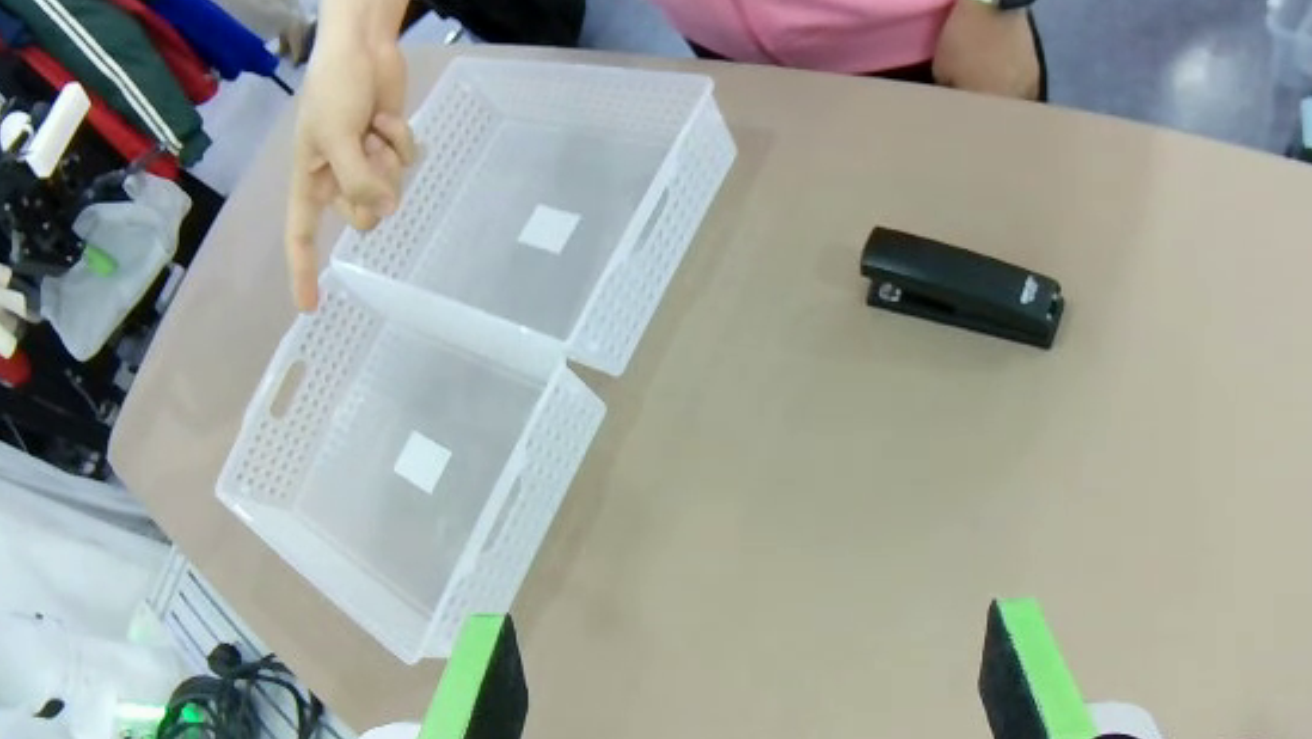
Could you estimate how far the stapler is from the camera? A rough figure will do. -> 467 mm.
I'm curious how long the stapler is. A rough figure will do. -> 116 mm.
